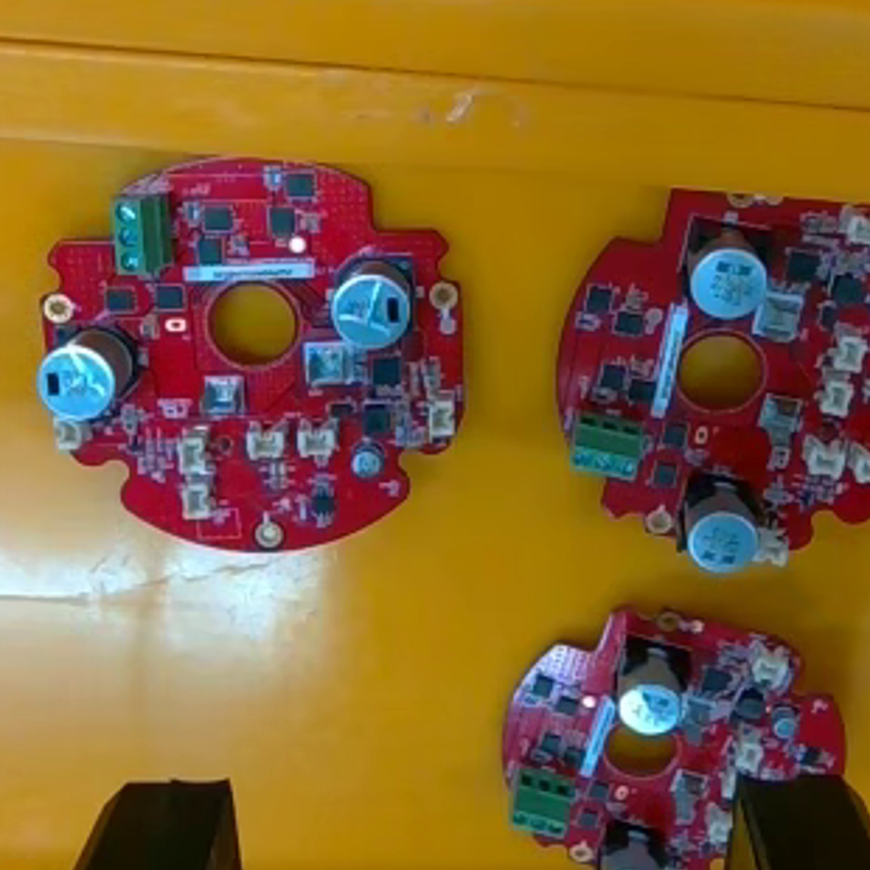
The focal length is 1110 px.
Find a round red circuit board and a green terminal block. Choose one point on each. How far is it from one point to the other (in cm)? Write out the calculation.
Round red circuit board: at (324, 436), depth ≈ 24.8 cm
Green terminal block: at (141, 237), depth ≈ 23.0 cm
Offset across the image ≈ 5.6 cm
Depth offset = 24.8 − 23.0 = 1.8 cm
Distance = √(offset across the image² + depth offset²) = √(5.6² + 1.8²) = 5.9 cm
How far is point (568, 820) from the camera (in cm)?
29.7
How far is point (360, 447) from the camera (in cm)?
24.9
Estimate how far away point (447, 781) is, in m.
0.308
